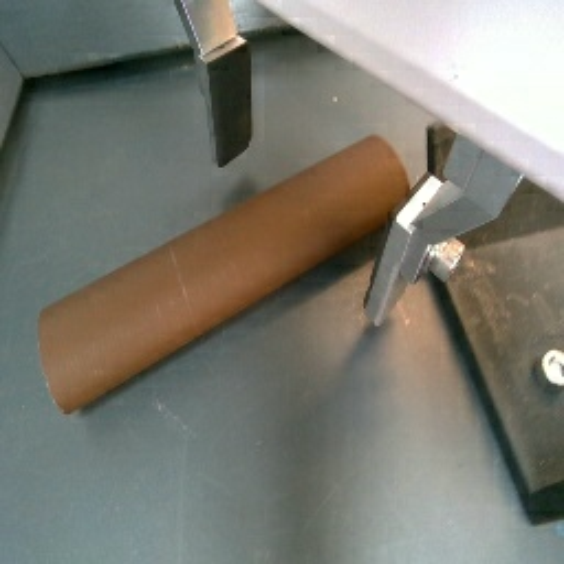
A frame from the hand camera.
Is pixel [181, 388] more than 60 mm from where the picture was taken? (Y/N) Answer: Y
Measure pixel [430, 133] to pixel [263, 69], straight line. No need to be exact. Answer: It's about 125 mm.
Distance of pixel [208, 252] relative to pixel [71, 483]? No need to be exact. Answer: approx 78 mm
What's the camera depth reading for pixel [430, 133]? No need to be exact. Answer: About 137 mm from the camera.
